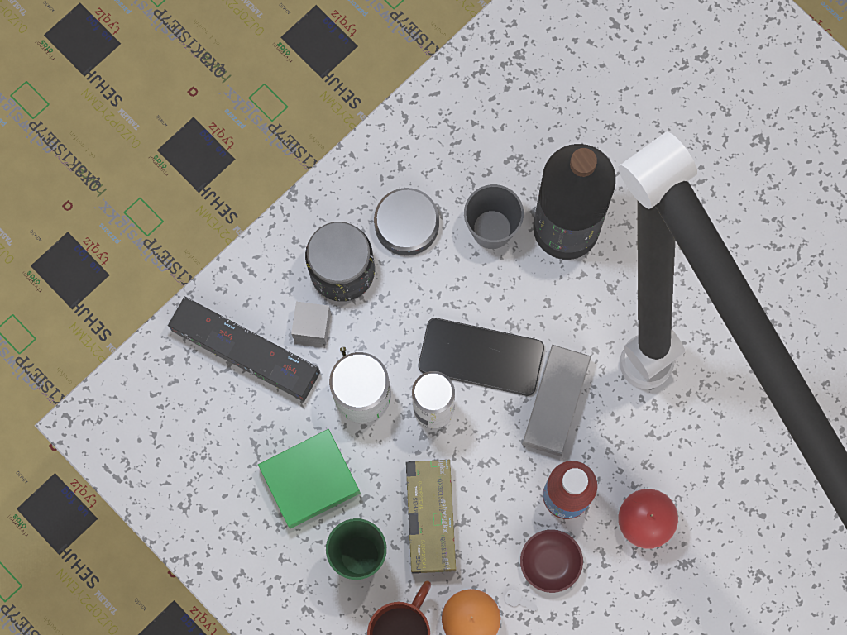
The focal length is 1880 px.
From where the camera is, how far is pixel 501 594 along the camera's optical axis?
237.6 cm

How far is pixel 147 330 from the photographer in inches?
96.41

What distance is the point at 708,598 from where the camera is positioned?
2.372 metres

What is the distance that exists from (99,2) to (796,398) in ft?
5.982

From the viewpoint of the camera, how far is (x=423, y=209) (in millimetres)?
2442

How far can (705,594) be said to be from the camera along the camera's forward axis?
93.43 inches

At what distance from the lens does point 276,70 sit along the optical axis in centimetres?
325.4

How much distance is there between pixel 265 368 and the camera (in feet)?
7.857

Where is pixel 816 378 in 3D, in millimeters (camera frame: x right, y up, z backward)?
(508, -79, -2427)

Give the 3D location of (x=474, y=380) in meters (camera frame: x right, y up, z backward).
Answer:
(0.066, -0.082, -2.423)

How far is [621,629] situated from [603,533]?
0.122m

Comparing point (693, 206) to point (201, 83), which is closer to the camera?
point (693, 206)

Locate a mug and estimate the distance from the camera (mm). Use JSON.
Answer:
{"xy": [401, 617], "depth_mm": 2367}

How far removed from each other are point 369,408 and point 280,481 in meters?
0.157

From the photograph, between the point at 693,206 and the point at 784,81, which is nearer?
the point at 693,206

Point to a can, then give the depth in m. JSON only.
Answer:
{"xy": [406, 222], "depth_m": 2.438}

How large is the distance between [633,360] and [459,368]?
23.1 cm

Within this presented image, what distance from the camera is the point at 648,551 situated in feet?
7.824

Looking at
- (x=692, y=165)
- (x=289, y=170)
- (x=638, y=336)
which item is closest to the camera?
(x=692, y=165)
